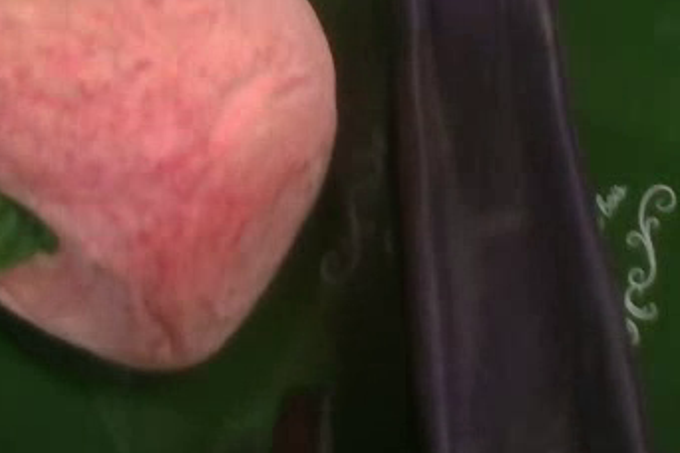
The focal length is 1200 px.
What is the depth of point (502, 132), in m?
0.201
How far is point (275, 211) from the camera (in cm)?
19.2
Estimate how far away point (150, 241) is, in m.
0.174
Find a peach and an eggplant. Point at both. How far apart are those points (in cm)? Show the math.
Peach: at (104, 60), depth ≈ 17.4 cm
Eggplant: at (529, 392), depth ≈ 18.7 cm
Difference across the image ≈ 8.1 cm
Depth difference = 18.7 - 17.4 = 1.3 cm
Straight-line distance = √(difference across the image² + depth difference²) = √(8.1² + 1.3²) = 8.2 cm
